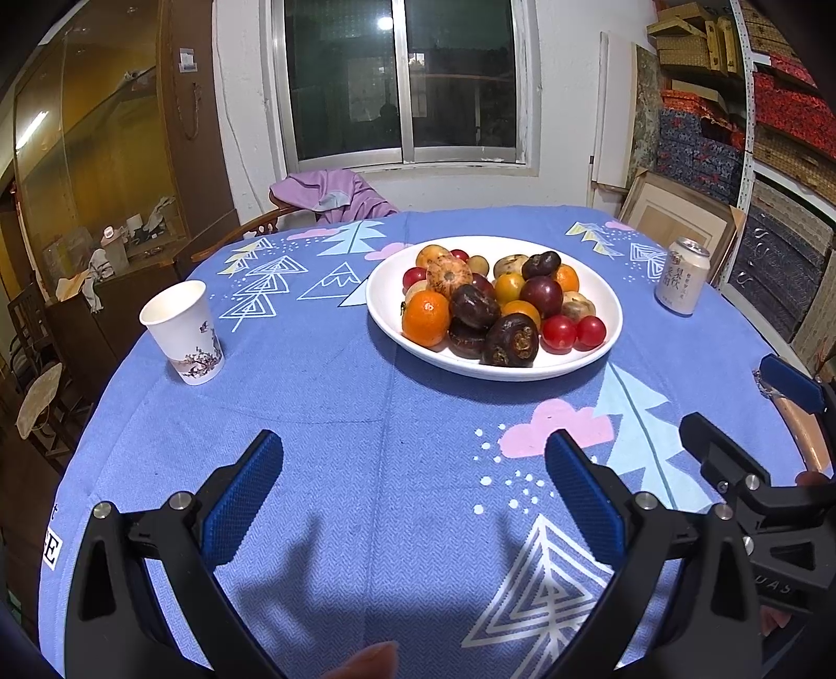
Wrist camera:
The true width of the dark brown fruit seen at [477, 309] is 0.038 m.
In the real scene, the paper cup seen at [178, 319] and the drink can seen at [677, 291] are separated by 0.537 m, point to point.
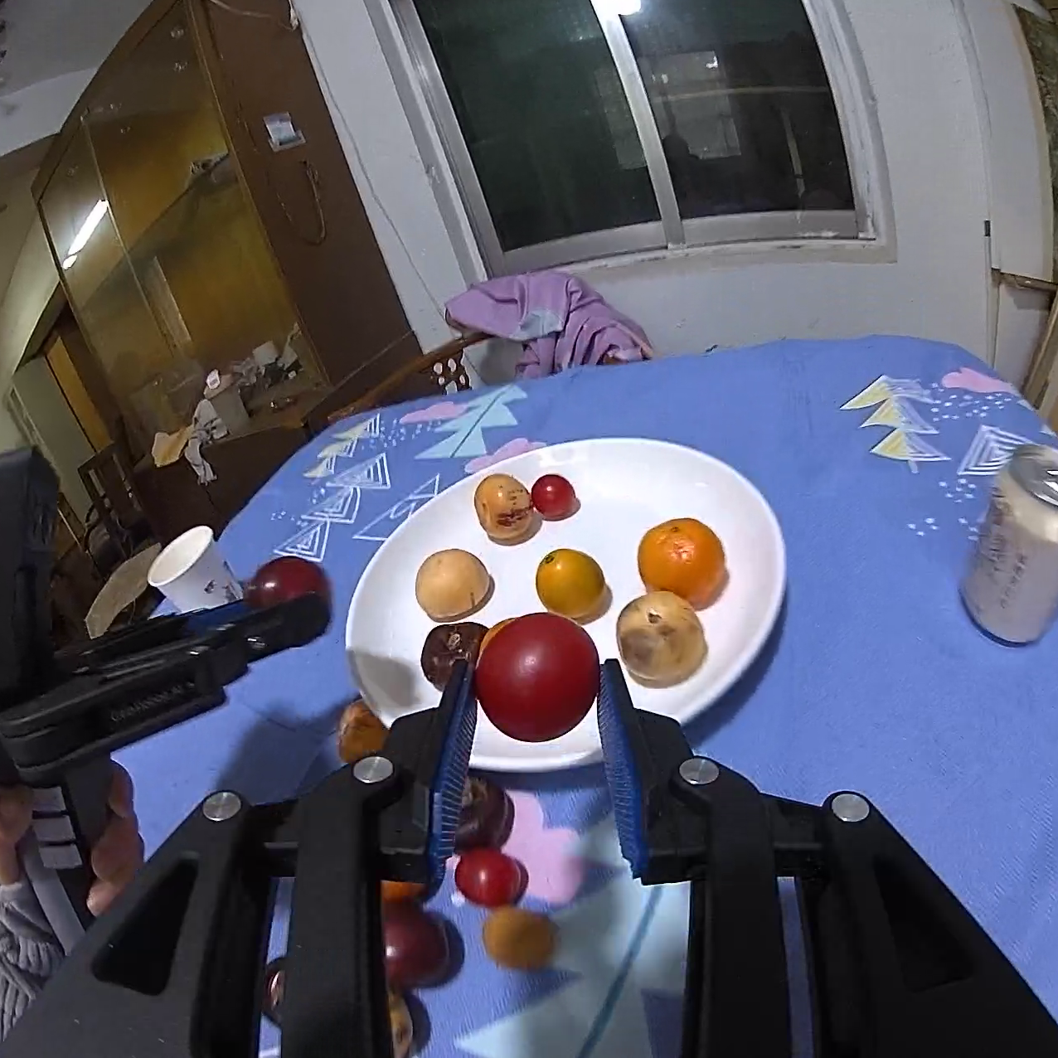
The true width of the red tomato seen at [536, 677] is 0.030 m.
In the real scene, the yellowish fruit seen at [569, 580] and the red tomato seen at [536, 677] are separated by 0.152 m, point to point.
